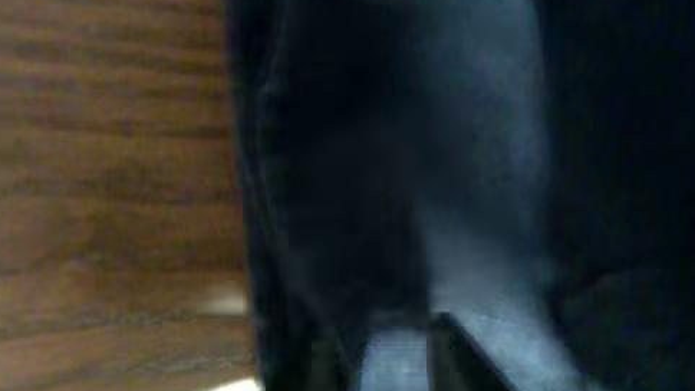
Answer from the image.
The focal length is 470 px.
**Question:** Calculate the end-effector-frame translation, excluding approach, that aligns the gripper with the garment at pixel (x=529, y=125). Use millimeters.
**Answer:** 32 to the right, then 37 up

